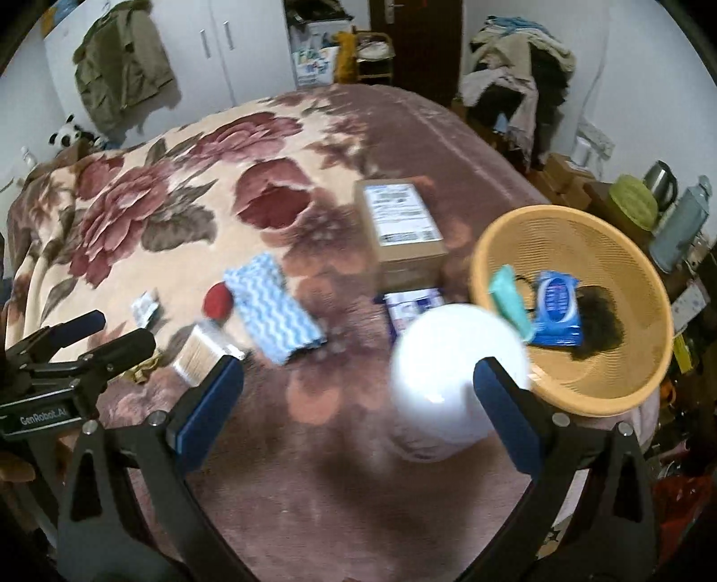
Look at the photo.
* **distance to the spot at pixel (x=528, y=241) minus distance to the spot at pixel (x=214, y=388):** 23.2 cm.
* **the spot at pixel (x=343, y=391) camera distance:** 28.2 cm.
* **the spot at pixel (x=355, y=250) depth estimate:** 41.2 cm.
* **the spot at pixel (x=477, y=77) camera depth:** 108.1 cm.
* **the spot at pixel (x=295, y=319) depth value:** 30.3 cm.
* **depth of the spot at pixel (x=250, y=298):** 31.6 cm.
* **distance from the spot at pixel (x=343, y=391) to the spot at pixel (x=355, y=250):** 21.3 cm.
